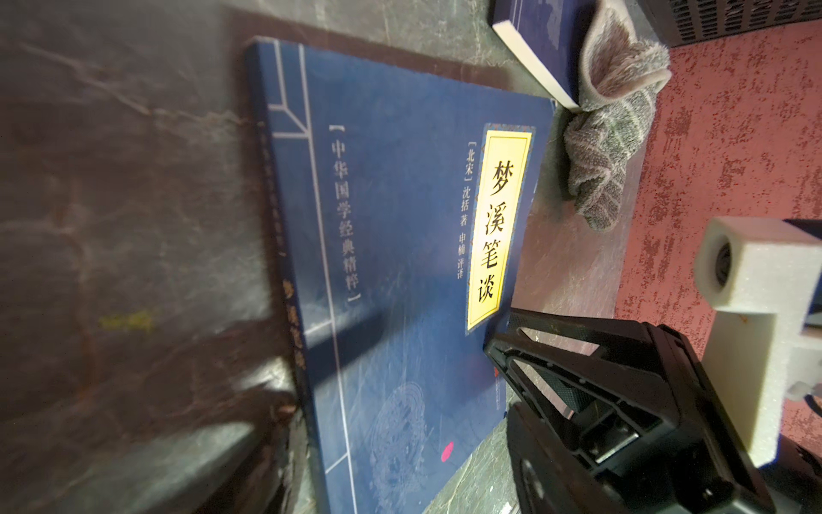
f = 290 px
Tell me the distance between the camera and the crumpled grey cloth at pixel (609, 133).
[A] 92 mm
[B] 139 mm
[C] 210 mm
C
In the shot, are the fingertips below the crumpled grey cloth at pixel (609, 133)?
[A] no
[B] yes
B
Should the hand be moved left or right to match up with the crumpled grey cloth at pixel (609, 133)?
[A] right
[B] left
A
